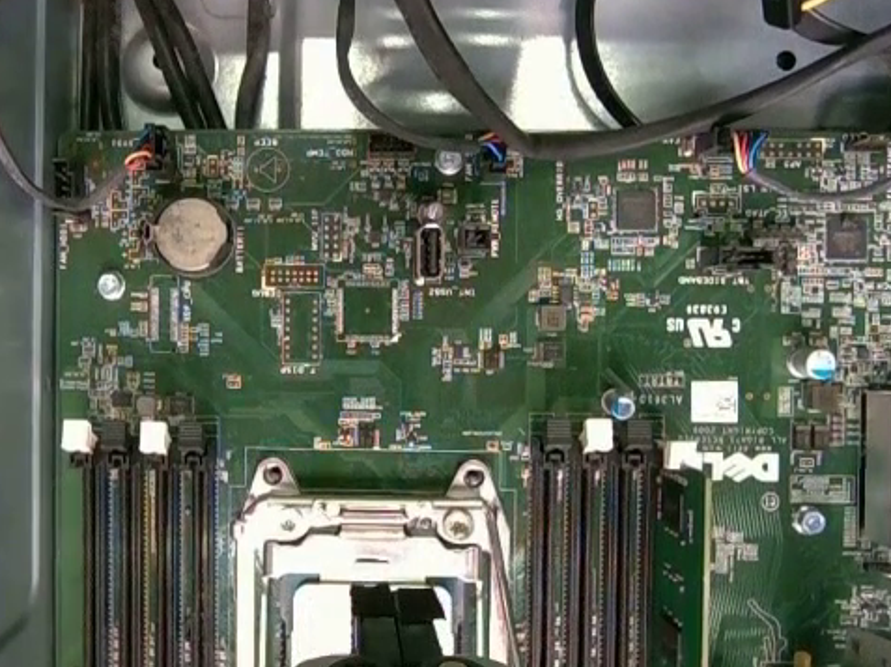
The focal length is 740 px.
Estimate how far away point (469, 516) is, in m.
0.20
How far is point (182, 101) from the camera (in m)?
0.22
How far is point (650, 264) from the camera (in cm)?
20.4
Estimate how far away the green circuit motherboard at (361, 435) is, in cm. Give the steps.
Actual span ~ 21.6 cm
Edges: (64, 430), (862, 446)
Span in the image = sqrt((862 - 64)**2 + (446 - 430)**2) = 798 px
Depth = focal length * actual span / span in the image = 740 * 21.6 / 798 = 20.0 cm
